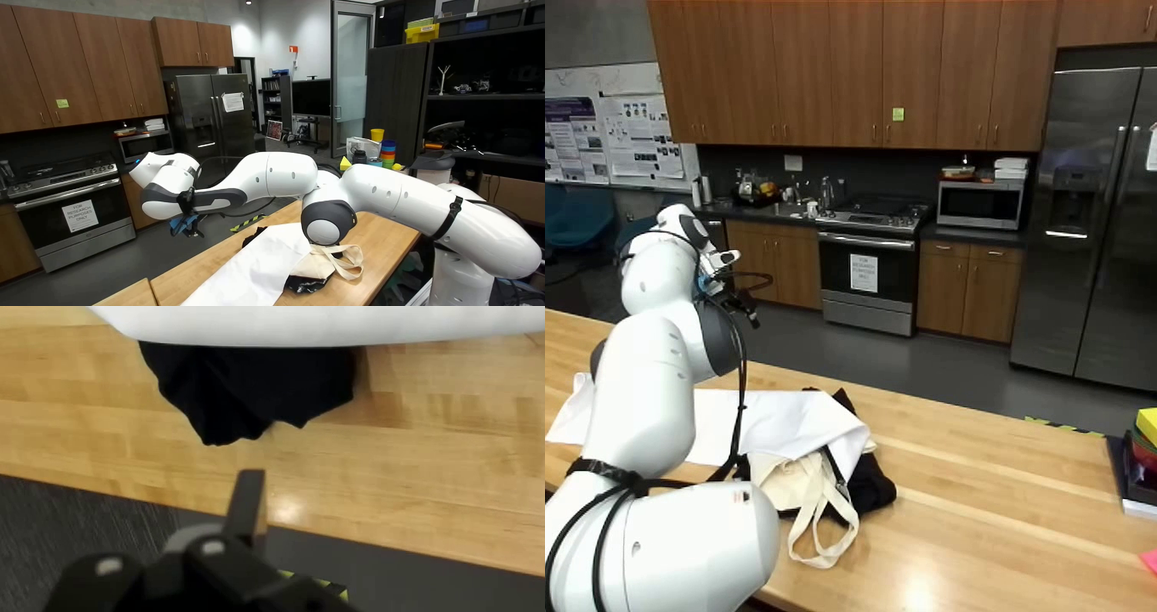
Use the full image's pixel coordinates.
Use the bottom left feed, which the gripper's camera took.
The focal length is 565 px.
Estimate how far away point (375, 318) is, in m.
0.303
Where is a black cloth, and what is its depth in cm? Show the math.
Position in the image: (258, 388)
Edge pixels: (160, 393), (352, 398)
Size in pixels = √((352 - 160)² + (398 - 393)²) = 192 px
Actual size ≈ 13.6 cm
Distance from the camera = focal length · actual size / size in pixels = 565 · 13.6 / 192 = 40.0 cm
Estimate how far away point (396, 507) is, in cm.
41.2
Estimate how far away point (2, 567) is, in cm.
289.1
